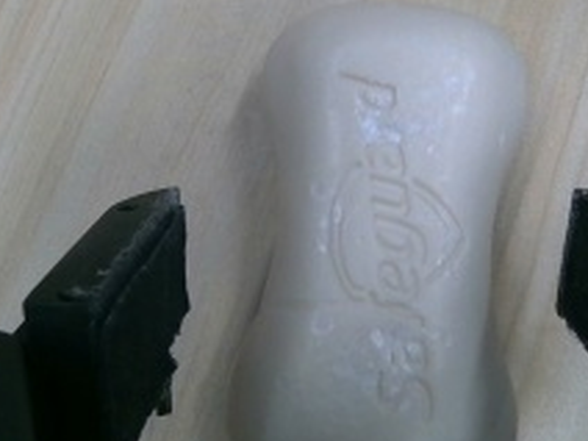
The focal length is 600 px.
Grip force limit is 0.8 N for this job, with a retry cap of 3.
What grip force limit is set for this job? The grip force limit is 0.8 N.
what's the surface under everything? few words Light wood-grain surface
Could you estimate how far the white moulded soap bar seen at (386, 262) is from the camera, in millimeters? Its depth is about 99 millimeters.
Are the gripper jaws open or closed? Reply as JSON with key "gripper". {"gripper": "open"}
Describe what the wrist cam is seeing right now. A pale, waisted bar with raised or engraved lettering lies between two black gripper jaws, running roughly top to bottom in the frame. Its lower end is cut off by the image edge. The background is a light surface with a streaky wood-like grain.
